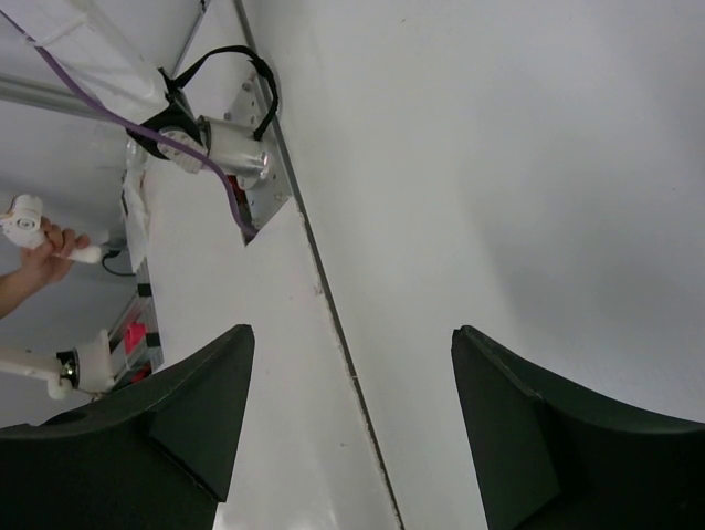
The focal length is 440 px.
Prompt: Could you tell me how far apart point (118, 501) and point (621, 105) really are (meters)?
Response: 0.318 m

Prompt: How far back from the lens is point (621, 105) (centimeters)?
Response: 26.8 cm

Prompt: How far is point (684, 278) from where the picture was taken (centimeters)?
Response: 24.3 cm

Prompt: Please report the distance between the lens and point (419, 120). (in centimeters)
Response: 38.8 cm

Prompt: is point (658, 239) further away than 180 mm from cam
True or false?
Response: true

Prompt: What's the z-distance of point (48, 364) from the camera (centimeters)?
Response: 100.1 cm

